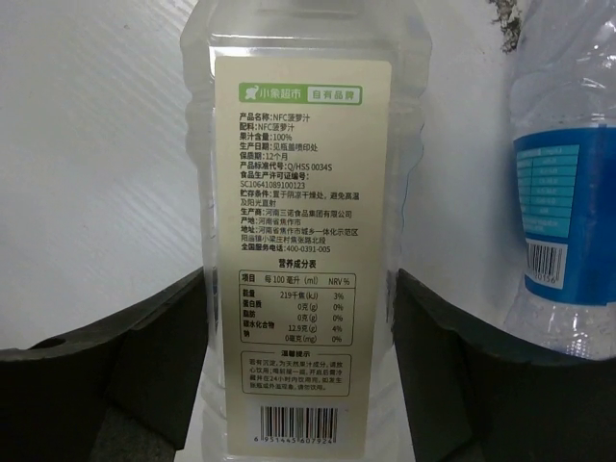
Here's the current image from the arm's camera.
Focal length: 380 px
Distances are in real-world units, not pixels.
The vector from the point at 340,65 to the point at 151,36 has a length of 12 cm.
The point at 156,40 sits 18 cm from the camera.
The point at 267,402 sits 13 cm from the camera.
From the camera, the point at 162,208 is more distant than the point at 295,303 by 8 cm.
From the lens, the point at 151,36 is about 18 cm away.
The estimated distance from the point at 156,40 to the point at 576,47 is 18 cm.
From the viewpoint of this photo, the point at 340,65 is 11 cm away.
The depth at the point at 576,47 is 14 cm.
